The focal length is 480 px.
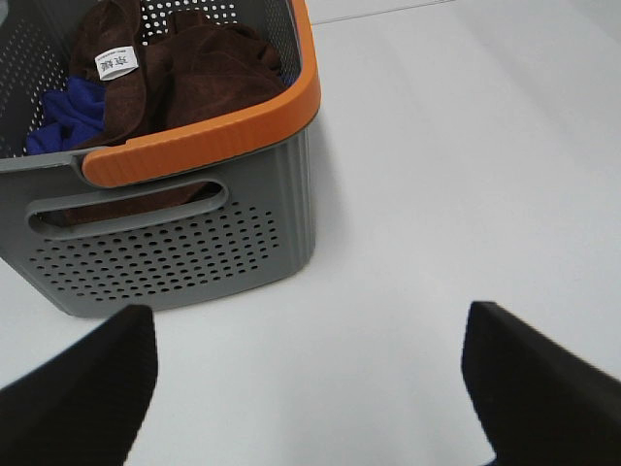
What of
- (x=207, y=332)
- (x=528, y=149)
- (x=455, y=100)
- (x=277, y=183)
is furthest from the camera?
(x=455, y=100)

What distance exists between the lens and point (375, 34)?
0.676 m

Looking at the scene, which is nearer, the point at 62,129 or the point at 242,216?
the point at 242,216

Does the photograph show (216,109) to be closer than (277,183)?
No

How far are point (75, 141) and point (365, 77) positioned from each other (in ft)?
1.150

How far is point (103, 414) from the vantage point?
0.302 ft

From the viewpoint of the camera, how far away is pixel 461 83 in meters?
0.589

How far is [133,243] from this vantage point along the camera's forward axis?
0.324 metres

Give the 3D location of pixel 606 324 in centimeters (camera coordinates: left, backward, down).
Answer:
(-23.3, -37.7, 8.8)

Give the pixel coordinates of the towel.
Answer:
(214, 73)

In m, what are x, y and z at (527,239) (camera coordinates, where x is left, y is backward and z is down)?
(-0.197, -0.434, 0.025)

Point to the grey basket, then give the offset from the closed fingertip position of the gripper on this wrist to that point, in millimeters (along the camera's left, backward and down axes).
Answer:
[185,256], offset (90, -229, 1)

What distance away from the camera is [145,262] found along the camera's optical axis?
1.132ft

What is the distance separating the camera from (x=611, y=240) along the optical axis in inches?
16.81

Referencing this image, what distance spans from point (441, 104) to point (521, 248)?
0.212 metres

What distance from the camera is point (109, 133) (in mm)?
390

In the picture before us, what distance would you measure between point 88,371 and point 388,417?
0.300 meters

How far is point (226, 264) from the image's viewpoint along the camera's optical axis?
37.2cm

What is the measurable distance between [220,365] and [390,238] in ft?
0.612

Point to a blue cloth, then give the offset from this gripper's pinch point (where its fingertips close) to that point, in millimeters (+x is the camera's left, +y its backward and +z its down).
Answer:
(63, 116), offset (231, -336, -122)
